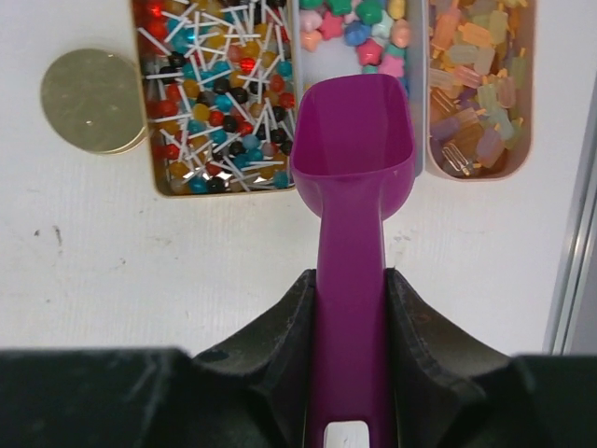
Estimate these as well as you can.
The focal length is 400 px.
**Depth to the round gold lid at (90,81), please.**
32.0 cm

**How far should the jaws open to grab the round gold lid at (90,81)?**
7.6 cm

